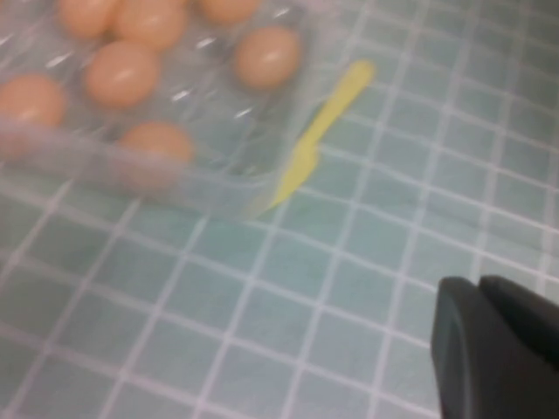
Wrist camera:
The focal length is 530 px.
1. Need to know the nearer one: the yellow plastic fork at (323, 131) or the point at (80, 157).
the point at (80, 157)
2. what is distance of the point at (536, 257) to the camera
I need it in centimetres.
37.8 centimetres
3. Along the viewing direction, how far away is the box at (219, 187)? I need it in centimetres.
32.4 centimetres
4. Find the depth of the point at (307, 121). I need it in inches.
16.2 inches
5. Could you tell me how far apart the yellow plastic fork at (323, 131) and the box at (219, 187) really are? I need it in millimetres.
119 millimetres
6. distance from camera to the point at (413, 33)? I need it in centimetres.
47.1 centimetres
